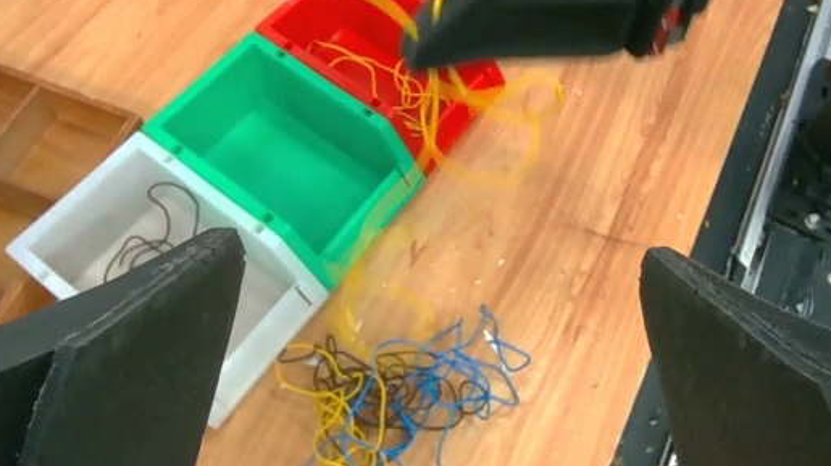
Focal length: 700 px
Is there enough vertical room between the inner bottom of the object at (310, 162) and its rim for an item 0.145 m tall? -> no
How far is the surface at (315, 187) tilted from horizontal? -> 0°
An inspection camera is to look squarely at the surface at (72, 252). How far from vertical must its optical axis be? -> 86°
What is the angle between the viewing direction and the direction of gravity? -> 23°
